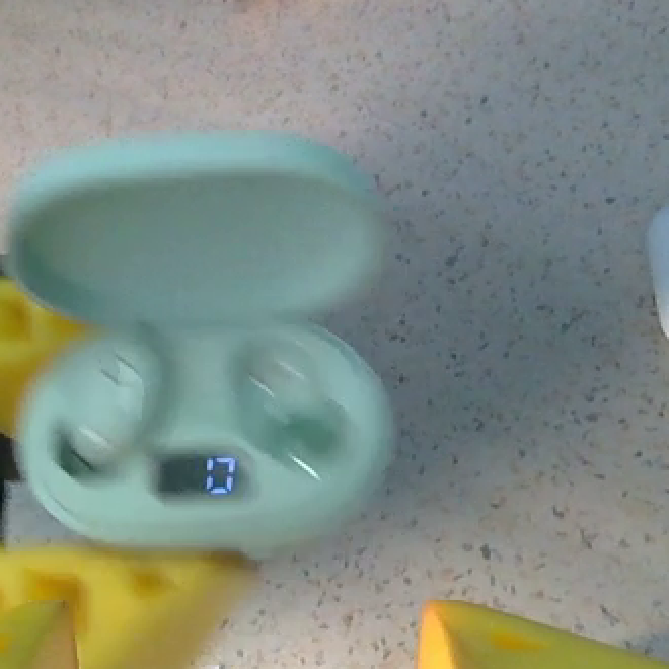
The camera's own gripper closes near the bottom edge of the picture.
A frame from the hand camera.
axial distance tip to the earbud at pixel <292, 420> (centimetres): 4.3
